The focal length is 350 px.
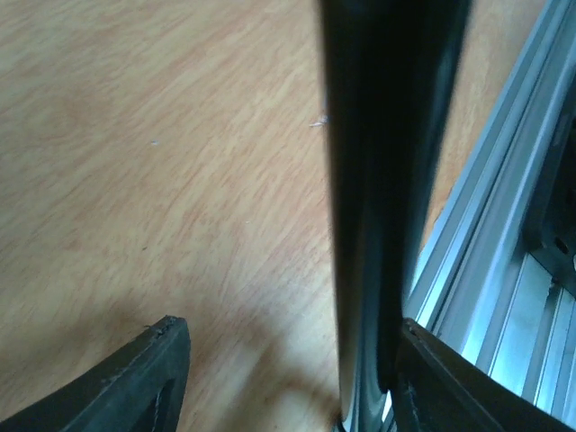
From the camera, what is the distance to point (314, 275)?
139 millimetres

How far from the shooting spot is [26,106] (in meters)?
0.114

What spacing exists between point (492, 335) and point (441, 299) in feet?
0.095

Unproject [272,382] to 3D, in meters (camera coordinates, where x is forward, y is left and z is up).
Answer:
(0.122, 0.004, -0.058)

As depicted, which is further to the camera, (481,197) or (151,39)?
(481,197)

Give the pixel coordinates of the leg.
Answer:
(387, 180)

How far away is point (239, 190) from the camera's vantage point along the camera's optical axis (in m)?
0.136

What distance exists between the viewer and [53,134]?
115 millimetres

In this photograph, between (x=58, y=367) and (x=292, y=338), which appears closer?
(x=58, y=367)

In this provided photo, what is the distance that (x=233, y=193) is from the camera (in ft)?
0.441

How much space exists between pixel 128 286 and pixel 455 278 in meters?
0.152

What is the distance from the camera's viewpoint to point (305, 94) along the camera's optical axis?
161 mm

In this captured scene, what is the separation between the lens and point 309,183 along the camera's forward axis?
0.149 metres

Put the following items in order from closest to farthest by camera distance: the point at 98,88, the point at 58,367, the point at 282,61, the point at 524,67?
the point at 58,367
the point at 98,88
the point at 282,61
the point at 524,67

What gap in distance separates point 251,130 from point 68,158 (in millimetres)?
67

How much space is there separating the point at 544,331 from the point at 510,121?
13.0cm

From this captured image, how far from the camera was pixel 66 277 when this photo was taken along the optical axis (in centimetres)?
10.6

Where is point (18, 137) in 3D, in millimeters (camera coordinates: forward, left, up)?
(111, 85, 24)
